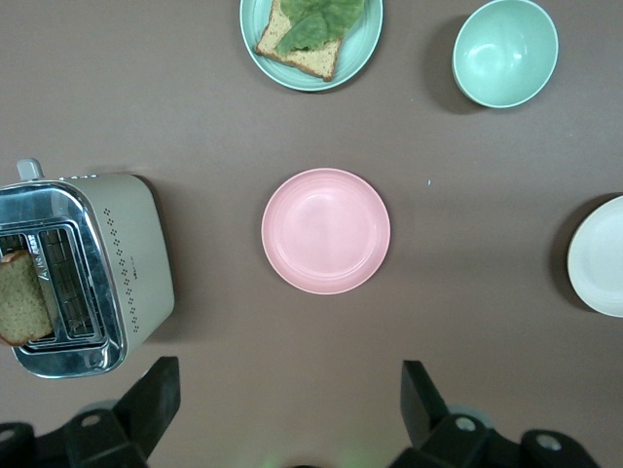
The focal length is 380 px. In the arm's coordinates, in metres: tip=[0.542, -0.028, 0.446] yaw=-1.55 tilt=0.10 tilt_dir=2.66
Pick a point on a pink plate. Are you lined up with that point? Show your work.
Pink plate: at (325, 230)
Going straight down, the gripper lands at: (321, 229)
Gap right in the image ≈ 0.007 m
Gap up in the image ≈ -0.002 m
Image right, in the arm's axes = (cos(yaw), sin(yaw)) = (cos(-1.55), sin(-1.55)) = (0.021, -1.000)
Image up, in the arm's axes = (-sin(yaw), cos(yaw)) = (1.000, 0.021)
Move = gap right × image right + gap up × image up = 0.007 × (0.021, -1.000) + (-0.002) × (1.000, 0.021) = (-0.002, -0.007) m
New position = tip + move = (0.542, -0.028) + (-0.002, -0.007) = (0.540, -0.035) m
Length of the move = √((-0.002)² + (-0.007)²) = 0.007 m
Lined up (within 0.02 m)? 0.007 < 0.02, so yes
